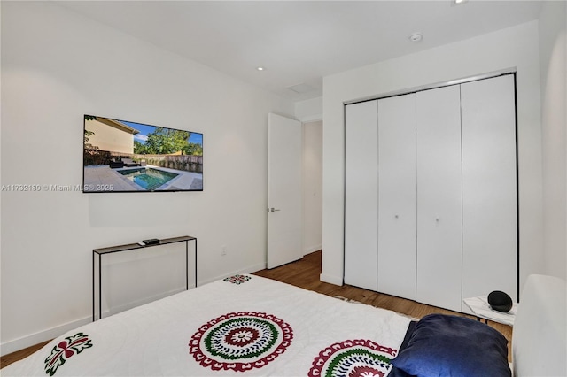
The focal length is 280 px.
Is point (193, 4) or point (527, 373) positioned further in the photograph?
point (193, 4)

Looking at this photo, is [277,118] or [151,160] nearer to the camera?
[151,160]

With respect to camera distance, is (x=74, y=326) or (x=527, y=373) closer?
(x=527, y=373)

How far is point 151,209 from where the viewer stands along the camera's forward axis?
9.65ft

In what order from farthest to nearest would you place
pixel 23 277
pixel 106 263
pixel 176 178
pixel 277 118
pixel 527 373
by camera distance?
1. pixel 277 118
2. pixel 176 178
3. pixel 106 263
4. pixel 23 277
5. pixel 527 373

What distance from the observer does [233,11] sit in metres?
2.34

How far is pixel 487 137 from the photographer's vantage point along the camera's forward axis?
269cm

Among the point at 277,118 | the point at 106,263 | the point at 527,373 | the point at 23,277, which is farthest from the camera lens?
the point at 277,118

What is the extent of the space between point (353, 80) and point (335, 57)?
1.43ft

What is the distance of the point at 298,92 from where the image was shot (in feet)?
14.4

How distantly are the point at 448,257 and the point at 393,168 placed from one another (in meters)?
1.10

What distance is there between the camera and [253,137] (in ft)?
13.5

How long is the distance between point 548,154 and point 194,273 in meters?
3.59

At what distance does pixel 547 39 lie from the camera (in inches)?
85.4

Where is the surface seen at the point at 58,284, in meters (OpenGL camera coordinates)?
(-1.88, -0.80, -2.32)

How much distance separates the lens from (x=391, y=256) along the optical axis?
327 centimetres

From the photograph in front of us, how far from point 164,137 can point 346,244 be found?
2.57 meters

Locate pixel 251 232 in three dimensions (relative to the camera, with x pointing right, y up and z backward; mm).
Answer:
(-476, -646, -4082)

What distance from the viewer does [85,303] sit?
2475 millimetres

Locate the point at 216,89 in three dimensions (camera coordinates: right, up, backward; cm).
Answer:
(-87, 128, -359)

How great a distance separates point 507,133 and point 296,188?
2.85 m

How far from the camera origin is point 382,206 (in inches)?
131

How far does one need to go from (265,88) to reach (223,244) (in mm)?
2383
